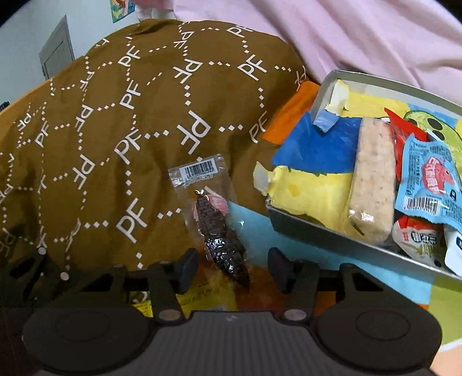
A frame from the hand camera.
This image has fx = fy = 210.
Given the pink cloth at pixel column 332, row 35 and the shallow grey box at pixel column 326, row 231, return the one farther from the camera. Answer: Probably the pink cloth.
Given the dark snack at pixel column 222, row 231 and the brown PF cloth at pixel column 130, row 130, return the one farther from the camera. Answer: Probably the brown PF cloth.
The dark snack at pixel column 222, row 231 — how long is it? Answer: Estimated 3.1 in.
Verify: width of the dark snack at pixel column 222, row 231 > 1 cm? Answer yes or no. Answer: Yes
